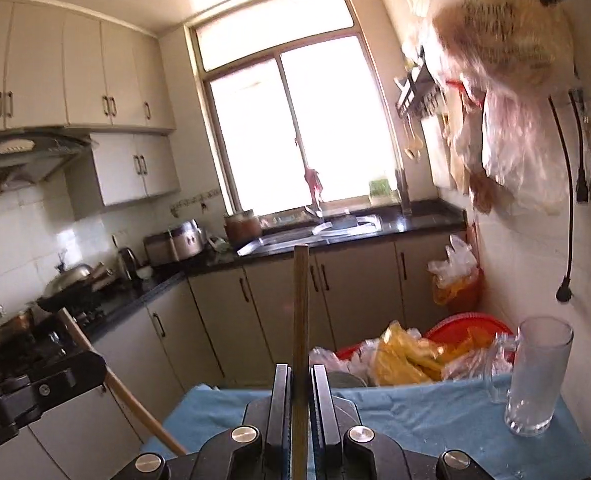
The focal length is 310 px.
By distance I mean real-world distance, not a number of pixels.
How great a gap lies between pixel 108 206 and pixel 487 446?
5.833ft

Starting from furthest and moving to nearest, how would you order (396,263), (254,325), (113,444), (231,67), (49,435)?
(231,67) > (254,325) > (396,263) > (113,444) > (49,435)

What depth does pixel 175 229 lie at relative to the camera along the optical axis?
62.14 inches

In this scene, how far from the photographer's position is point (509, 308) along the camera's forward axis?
2.526 feet

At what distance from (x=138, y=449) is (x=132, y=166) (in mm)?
1517

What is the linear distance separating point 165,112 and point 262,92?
67.6cm

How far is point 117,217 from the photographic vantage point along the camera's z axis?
1819 mm

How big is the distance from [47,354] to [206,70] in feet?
6.675

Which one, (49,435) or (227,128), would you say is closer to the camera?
(49,435)

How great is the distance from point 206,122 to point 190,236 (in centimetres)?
85.6

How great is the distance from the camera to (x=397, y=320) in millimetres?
1377

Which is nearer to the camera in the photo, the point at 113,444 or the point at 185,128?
the point at 113,444

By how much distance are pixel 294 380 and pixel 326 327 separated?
1435 mm

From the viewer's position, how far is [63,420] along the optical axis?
685 millimetres

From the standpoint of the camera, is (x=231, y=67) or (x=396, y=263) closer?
(x=396, y=263)

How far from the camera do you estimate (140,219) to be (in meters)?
2.023

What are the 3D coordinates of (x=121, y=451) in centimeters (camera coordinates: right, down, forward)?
(-70.3, 80.2, 86.4)

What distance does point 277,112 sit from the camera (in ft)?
6.364

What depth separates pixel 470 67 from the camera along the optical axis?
37.0 cm

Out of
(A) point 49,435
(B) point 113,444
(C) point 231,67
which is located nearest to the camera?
(A) point 49,435

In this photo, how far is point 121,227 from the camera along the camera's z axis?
183.9 cm

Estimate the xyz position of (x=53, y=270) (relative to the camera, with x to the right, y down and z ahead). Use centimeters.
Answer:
(-128.4, 9.8, 126.9)

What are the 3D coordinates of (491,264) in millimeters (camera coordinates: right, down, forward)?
(686, 60, 925)
